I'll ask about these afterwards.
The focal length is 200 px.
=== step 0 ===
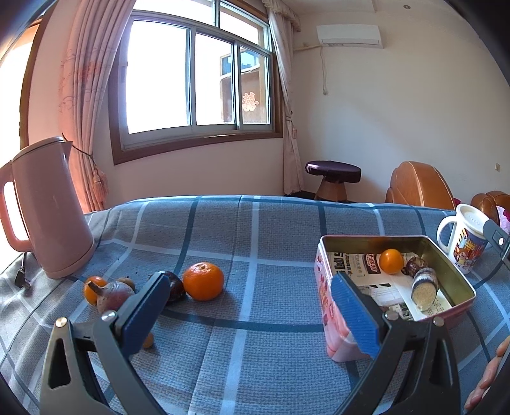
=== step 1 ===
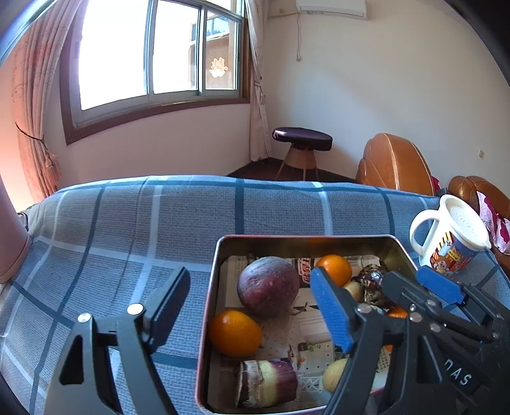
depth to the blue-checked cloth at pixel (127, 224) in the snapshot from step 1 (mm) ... 217
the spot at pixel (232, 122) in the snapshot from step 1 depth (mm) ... 1801
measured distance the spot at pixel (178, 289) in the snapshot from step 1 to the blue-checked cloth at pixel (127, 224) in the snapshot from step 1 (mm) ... 179
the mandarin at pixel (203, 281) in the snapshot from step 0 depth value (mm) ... 198
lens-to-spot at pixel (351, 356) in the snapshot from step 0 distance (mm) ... 120
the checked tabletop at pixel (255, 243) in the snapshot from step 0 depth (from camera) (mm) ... 287
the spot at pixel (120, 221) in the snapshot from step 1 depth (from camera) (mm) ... 217
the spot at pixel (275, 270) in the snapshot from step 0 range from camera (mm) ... 252
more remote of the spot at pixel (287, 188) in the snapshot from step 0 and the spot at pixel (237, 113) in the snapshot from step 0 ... spot at pixel (287, 188) in the snapshot from step 0
